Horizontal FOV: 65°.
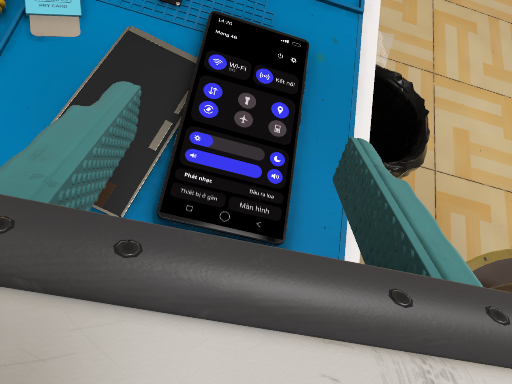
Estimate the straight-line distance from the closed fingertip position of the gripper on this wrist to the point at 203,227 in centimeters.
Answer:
7.0

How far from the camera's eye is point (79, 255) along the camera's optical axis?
0.209 ft

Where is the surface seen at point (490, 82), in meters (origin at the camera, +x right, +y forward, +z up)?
(0.860, 1.469, 0.402)

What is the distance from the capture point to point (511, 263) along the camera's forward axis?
656 mm

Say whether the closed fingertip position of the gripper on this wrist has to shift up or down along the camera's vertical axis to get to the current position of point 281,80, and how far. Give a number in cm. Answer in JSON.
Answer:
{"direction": "up", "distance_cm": 5.3}

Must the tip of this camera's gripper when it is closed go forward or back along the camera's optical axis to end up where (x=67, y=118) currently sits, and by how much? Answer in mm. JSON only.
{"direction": "back", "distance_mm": 57}

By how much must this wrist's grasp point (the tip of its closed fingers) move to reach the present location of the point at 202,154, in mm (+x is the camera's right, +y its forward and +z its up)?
(-27, 62, -3)

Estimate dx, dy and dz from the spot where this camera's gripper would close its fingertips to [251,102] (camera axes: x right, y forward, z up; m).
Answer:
(0.003, 0.086, 0.035)

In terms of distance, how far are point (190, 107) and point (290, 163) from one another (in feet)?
0.241

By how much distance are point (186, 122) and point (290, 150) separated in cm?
6.9

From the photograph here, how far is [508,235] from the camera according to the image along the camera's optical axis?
1226 millimetres

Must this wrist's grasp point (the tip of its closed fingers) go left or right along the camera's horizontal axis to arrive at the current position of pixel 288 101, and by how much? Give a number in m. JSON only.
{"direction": "right", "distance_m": 0.028}

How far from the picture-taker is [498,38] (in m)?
1.576

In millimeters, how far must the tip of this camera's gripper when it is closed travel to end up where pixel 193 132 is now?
75

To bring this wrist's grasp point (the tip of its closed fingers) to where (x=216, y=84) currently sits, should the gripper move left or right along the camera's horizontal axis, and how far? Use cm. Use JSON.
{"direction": "left", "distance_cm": 2.1}

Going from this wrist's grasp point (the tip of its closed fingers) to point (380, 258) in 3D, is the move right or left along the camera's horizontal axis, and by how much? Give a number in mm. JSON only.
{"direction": "right", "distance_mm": 47}

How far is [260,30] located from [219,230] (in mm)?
157

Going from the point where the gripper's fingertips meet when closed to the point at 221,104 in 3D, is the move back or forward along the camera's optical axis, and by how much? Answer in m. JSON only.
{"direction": "forward", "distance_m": 0.079}

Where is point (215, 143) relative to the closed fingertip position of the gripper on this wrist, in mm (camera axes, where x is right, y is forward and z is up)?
(-20, 67, 5)

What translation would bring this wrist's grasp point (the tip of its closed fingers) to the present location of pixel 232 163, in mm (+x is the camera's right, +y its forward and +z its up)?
(-9, 65, -8)
